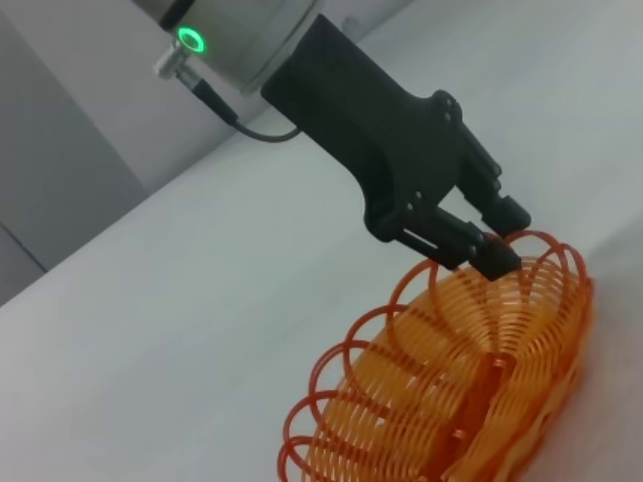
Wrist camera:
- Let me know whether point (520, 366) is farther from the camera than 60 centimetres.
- Nope
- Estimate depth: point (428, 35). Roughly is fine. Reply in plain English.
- Depth: 83 centimetres.
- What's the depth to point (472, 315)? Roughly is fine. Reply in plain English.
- That's 46 centimetres.
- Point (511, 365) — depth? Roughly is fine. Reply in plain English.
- Roughly 43 centimetres.
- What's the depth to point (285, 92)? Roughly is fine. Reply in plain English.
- It's about 38 centimetres away.
